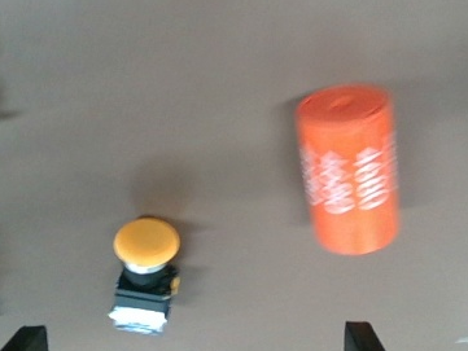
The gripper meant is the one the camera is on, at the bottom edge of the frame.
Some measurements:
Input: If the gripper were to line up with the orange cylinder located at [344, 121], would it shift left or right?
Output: Right.
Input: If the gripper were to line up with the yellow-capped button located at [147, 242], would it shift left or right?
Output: Left.
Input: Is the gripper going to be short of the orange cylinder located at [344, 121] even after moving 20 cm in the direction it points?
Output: no
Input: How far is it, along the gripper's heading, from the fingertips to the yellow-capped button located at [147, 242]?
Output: Looks like 14.3 cm.
